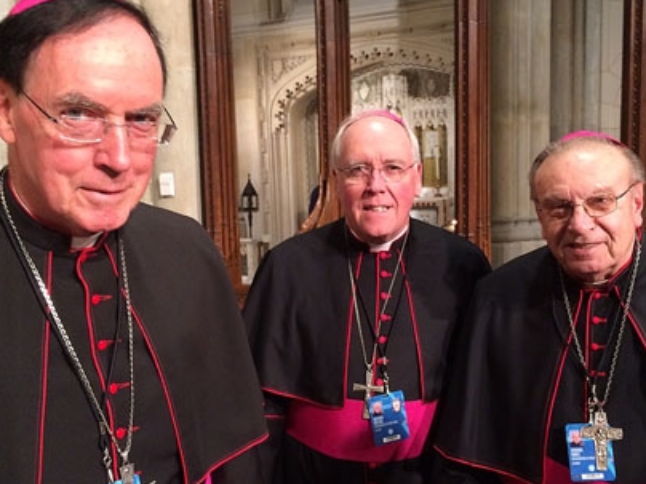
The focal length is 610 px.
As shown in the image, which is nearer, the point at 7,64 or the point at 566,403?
the point at 7,64

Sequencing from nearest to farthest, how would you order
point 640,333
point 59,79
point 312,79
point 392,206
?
1. point 59,79
2. point 640,333
3. point 392,206
4. point 312,79

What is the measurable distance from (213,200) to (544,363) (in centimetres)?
337

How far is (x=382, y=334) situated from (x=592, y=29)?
694 cm

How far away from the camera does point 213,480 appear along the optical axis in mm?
1618

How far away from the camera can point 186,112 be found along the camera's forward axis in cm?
459

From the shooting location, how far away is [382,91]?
33.5ft

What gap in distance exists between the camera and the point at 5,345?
1204mm

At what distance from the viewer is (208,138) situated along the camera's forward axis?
184 inches

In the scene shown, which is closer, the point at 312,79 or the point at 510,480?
the point at 510,480

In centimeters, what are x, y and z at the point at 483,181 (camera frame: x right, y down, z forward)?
(117, -44, 446)

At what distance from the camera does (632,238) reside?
5.60ft

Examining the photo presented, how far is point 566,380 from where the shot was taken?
177 centimetres

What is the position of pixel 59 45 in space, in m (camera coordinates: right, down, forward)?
(-0.48, -0.36, 1.12)

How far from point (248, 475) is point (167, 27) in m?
3.72

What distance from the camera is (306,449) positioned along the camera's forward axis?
2.30 metres

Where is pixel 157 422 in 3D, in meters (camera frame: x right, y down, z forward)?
(-0.37, 0.41, 1.39)

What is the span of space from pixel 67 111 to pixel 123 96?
0.34ft

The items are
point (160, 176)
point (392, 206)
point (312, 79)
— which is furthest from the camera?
point (312, 79)

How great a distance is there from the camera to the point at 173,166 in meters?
4.61

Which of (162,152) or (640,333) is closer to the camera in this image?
(640,333)

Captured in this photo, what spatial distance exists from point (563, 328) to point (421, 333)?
53cm

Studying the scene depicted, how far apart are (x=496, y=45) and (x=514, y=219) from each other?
74.3 inches
